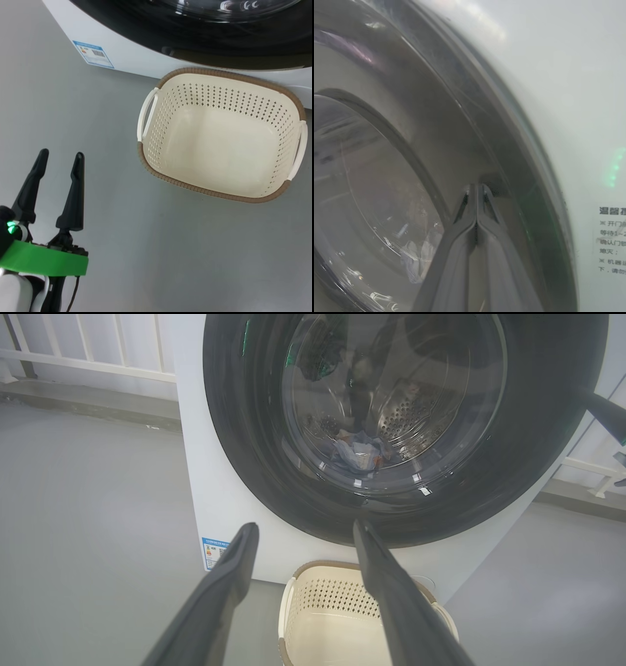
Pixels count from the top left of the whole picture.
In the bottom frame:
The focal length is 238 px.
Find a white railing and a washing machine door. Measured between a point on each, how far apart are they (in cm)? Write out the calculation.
White railing: pixel (88, 353), depth ~ 99.9 cm
Washing machine door: pixel (236, 411), depth ~ 32.2 cm
Difference in the image plane ~ 107.8 cm
Depth difference = 99.9 - 32.2 = 67.7 cm
Total distance = sqrt(difference in the image plane**2 + depth difference**2) = sqrt(107.8**2 + 67.7**2) = 127.3 cm
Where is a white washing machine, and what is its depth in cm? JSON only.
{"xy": [195, 460], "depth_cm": 40.2}
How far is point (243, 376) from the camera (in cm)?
30.3
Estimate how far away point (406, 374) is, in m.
0.322
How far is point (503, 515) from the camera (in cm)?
42.1
